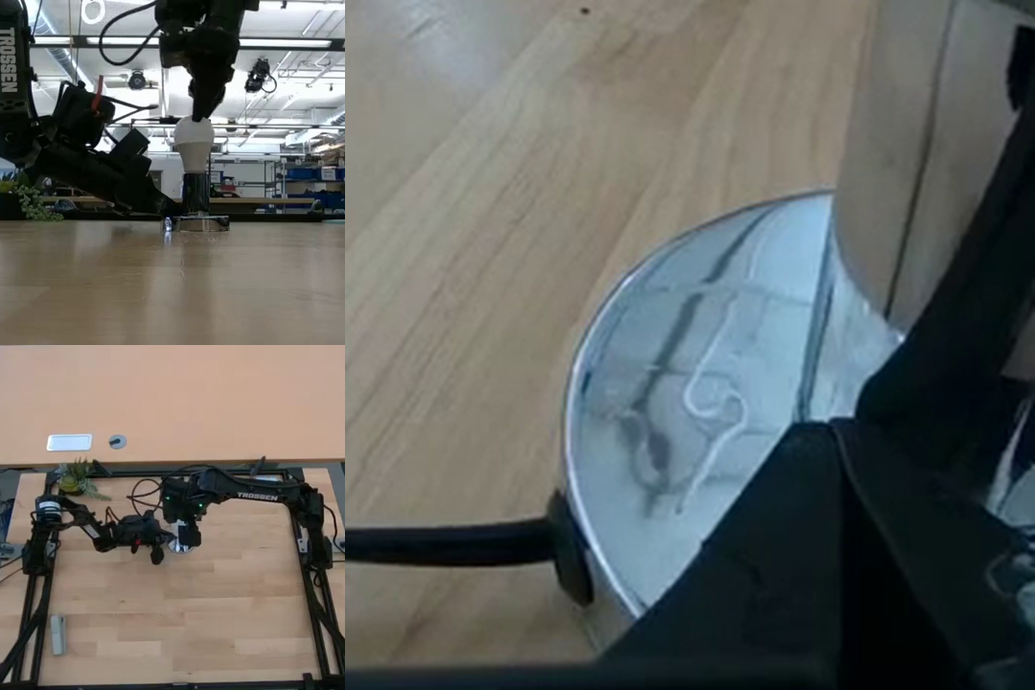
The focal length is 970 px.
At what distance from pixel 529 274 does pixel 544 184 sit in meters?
0.027

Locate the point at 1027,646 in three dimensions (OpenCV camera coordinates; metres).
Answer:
(0.021, 0.019, 0.060)

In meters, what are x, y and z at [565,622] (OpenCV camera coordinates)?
(-0.015, 0.034, 0.120)

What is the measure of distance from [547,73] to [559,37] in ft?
0.056

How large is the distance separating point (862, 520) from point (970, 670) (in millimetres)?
24

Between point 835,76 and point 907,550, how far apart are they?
0.554ft

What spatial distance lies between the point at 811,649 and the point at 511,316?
108 mm

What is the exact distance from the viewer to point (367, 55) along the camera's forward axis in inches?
8.62

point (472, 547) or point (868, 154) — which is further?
point (472, 547)

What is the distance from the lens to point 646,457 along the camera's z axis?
11.7 centimetres

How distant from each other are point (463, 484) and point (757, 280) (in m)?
0.049

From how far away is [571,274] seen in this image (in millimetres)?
168

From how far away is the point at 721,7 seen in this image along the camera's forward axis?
0.810 ft

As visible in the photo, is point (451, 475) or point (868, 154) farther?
point (451, 475)

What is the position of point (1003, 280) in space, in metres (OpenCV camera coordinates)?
(0.030, -0.006, 0.091)

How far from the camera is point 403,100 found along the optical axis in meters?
0.206

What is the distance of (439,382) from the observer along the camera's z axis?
5.86 inches

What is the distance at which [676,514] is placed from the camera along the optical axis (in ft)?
0.366

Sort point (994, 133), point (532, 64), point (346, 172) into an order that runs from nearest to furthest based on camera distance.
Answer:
point (994, 133) → point (346, 172) → point (532, 64)

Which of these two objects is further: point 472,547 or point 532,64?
point 532,64

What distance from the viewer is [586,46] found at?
22.7 centimetres

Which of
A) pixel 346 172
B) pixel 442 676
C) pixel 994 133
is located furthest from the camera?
pixel 346 172

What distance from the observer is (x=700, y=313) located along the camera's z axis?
0.133 meters
